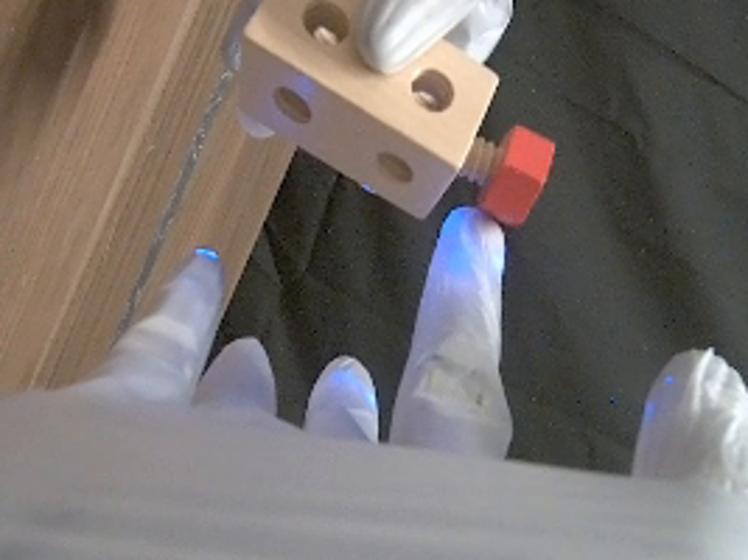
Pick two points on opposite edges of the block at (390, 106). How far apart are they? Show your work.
Real size ≈ 6.0 cm
Opposite edges: (254, 19), (466, 155)
Size in the image = sqrt((466 - 254)^2 + (155 - 19)^2) = 252 px
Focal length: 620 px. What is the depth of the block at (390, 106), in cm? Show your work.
Depth = focal length * real size / size in the image = 620 * 6.0 / 252 = 14.8 cm
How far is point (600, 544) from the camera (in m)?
0.064
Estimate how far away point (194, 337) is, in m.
0.127
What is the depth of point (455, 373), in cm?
12.1
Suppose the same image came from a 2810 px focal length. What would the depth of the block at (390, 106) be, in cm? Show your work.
Depth = focal length * real size / size in the image = 2810 * 6.0 / 252 = 66.9 cm
